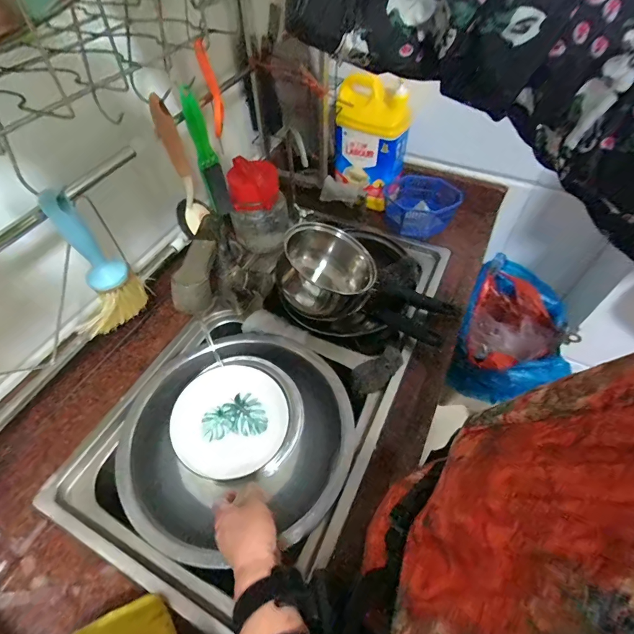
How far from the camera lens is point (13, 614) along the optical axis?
0.43m

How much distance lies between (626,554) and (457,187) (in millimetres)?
774

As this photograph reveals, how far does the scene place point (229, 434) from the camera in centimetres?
56.6

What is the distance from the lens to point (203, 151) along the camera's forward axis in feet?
1.97

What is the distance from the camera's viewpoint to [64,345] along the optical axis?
49.2 centimetres

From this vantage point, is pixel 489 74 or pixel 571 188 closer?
pixel 489 74

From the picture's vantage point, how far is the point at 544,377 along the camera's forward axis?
0.62m

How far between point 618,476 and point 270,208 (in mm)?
671

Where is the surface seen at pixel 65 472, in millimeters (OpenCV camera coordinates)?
(-361, 223, 517)

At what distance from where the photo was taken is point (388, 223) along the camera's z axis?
81.3 centimetres

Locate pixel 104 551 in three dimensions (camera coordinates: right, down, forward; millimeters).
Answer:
(-269, 296, 455)

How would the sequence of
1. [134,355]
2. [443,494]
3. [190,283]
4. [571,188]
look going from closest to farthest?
[571,188], [443,494], [190,283], [134,355]

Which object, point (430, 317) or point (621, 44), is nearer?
point (621, 44)

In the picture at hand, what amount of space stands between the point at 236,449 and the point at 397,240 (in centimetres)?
54.8

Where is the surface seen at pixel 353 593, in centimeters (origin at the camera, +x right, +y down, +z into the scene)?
(3.5, 26.8, 34.8)

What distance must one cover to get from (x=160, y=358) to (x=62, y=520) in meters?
0.26

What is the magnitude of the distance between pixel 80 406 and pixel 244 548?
0.40 meters

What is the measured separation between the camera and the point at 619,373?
0.21 metres

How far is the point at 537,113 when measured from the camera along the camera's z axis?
21.6 centimetres

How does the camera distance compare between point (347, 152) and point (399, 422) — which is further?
point (347, 152)

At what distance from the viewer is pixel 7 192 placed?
425 mm

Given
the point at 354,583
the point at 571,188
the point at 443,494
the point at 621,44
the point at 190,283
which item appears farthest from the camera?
the point at 190,283

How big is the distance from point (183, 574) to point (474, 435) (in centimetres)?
40.1
